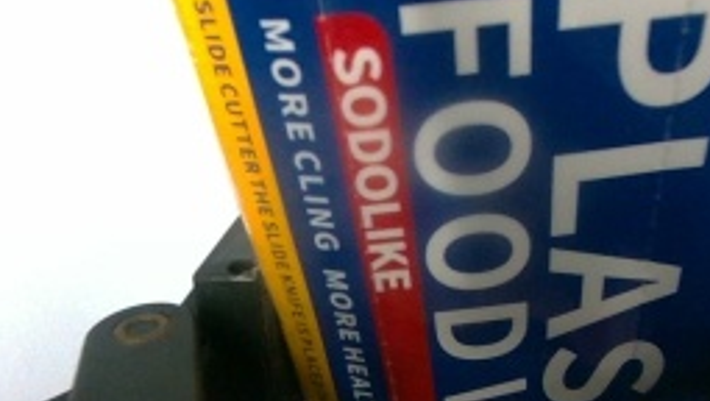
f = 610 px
distance from camera to pixel (190, 254)? Answer in a sentence.
From the viewpoint of this photo, pixel (190, 254) is 0.208 meters away.

What's the range from the camera to the box seen at (533, 201)? Answer in a sentence.
The box seen at (533, 201) is at a depth of 0.057 meters.

What depth would a depth sensor at the camera report for pixel (307, 207)? Answer in a sentence.
Pixel (307, 207) is at a depth of 0.059 meters.

distance camera pixel (226, 201)
Answer in a sentence.
Pixel (226, 201) lies at roughly 0.204 meters from the camera.

